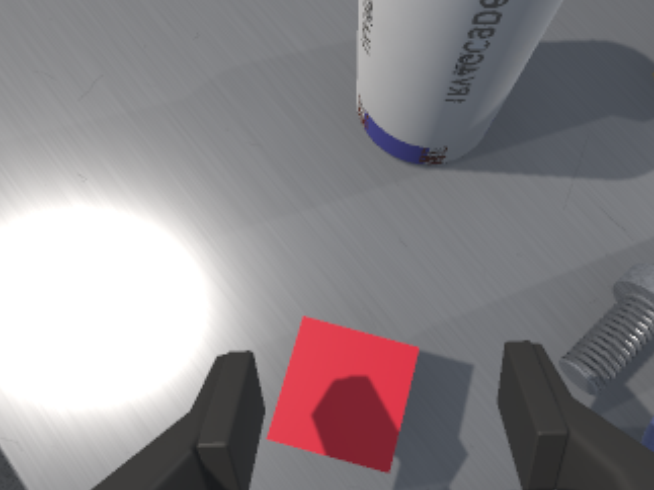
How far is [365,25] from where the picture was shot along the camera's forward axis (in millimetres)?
171

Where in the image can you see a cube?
[345,393]

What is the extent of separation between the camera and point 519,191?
0.762 ft

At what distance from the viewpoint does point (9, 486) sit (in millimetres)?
682

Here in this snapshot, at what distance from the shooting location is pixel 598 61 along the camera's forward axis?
0.807ft

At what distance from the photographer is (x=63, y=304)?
0.23 metres

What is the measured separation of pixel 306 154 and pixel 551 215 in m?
0.12

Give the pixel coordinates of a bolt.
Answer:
(630,324)

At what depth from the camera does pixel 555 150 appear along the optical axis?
0.775 feet

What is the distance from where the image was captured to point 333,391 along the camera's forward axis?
0.574 ft

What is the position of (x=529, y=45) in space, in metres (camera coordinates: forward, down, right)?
(0.155, -0.063, 0.065)

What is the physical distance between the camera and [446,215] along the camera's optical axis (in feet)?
0.76

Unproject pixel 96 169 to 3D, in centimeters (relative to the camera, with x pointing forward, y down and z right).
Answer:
(24.6, -3.5, -10.4)
